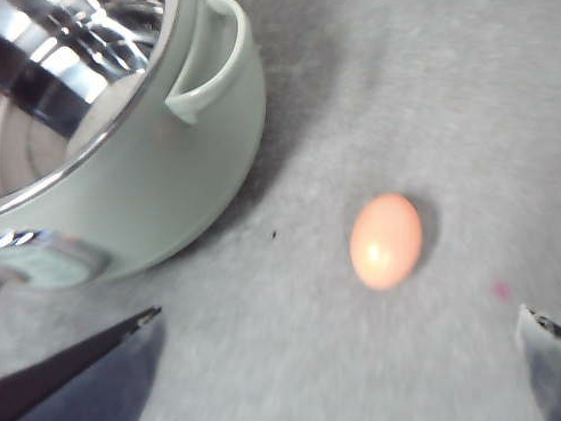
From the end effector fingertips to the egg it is 181mm.
